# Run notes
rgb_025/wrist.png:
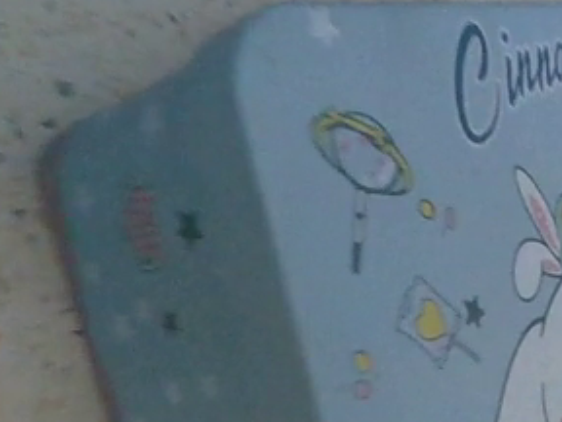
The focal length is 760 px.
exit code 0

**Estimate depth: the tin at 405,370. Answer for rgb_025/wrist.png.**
About 12.2 centimetres from the camera.

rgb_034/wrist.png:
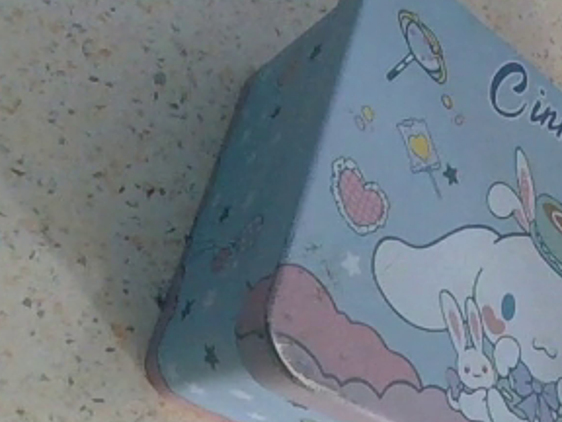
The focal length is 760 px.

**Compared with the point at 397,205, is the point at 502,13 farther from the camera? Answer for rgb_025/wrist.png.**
Yes

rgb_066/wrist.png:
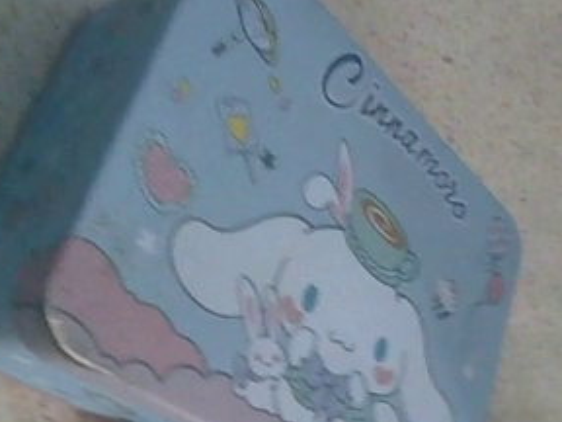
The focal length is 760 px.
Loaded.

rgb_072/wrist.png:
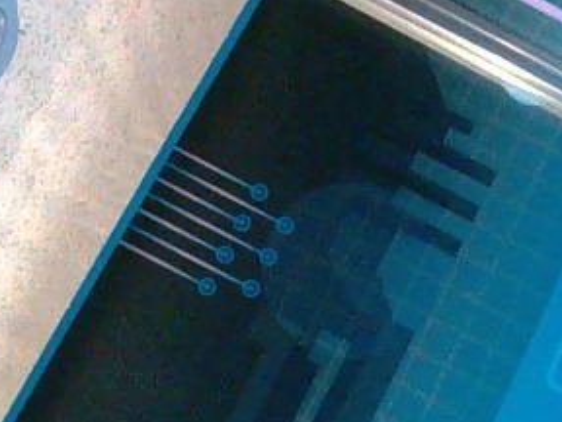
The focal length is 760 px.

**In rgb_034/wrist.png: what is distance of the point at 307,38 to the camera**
23.8 centimetres from the camera.

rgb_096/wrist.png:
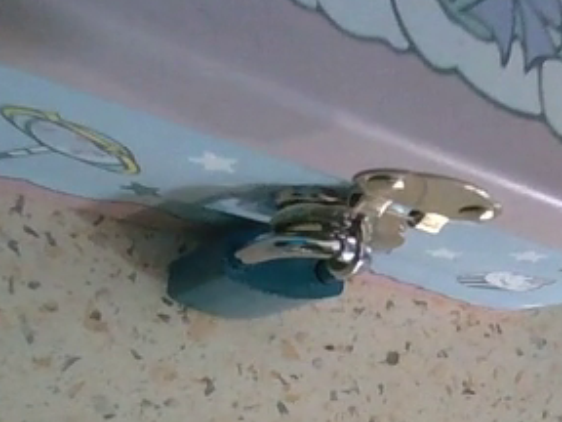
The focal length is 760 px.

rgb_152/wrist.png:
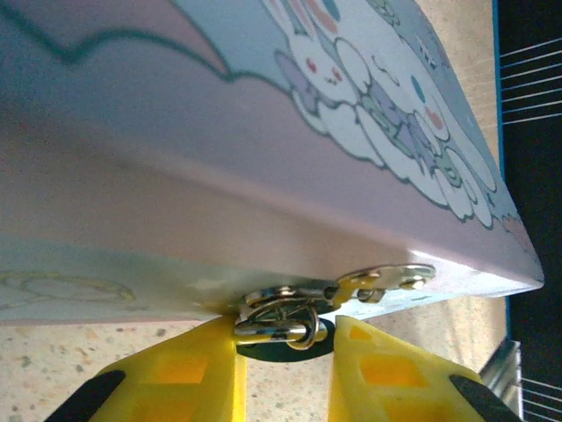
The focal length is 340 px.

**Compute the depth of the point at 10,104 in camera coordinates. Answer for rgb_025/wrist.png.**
16.8 centimetres, roughly.

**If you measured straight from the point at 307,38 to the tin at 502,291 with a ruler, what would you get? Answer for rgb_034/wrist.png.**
It comes to 9.6 centimetres.

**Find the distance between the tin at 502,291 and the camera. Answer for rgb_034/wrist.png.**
20.9 centimetres from the camera.

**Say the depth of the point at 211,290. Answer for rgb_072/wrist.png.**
76.1 centimetres, roughly.

